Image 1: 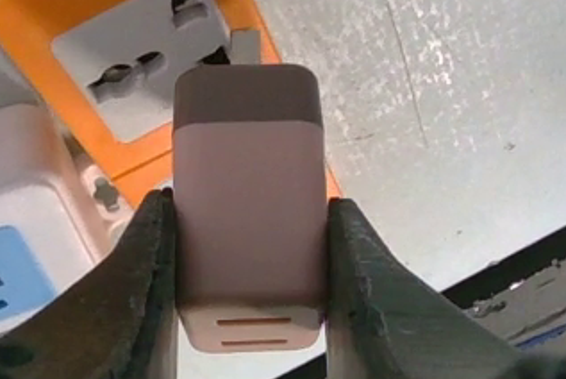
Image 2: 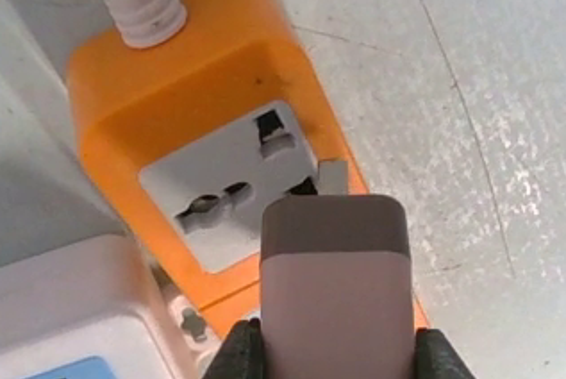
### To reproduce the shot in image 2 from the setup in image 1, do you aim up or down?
up

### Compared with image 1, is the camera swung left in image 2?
yes

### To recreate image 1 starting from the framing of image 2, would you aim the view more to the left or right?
right

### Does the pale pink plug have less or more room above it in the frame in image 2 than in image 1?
more

